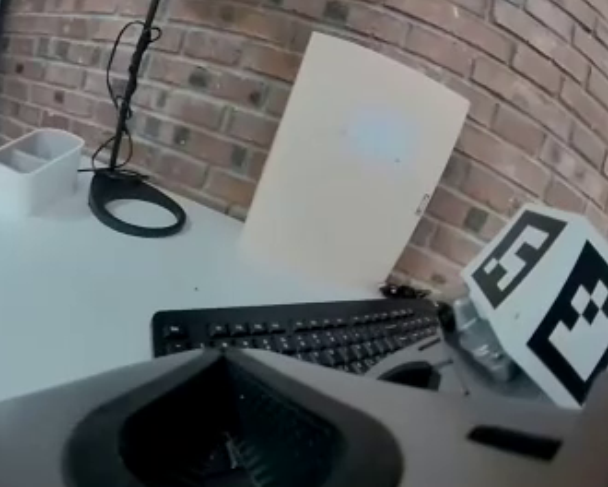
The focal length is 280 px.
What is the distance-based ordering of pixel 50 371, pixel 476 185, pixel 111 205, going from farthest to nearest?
pixel 476 185
pixel 111 205
pixel 50 371

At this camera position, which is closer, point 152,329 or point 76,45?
point 152,329

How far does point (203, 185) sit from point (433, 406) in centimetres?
49.8

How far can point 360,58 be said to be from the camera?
0.317m

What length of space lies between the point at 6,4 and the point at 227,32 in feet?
2.289

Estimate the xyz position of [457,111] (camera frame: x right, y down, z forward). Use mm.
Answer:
(222, -174, 360)

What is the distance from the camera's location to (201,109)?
1.441 ft

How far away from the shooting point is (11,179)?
0.650 ft

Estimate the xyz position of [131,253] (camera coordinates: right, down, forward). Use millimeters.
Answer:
(-196, 15, 279)

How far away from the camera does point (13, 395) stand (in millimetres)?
101

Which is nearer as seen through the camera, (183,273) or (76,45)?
(183,273)

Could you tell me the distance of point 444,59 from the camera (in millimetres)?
406

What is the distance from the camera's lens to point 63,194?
285 mm

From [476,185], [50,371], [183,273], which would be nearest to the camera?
[50,371]

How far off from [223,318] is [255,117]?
1.166 feet

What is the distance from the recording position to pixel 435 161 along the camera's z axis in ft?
1.265

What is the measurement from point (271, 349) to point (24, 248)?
269 millimetres

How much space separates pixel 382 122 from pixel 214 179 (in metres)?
0.304

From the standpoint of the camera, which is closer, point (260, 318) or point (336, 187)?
point (260, 318)

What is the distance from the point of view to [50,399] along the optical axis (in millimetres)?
50

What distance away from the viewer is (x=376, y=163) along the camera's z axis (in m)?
0.375

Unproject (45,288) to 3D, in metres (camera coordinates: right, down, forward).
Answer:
(-0.222, 0.047, 0.175)

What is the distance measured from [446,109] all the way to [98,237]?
1.591 ft
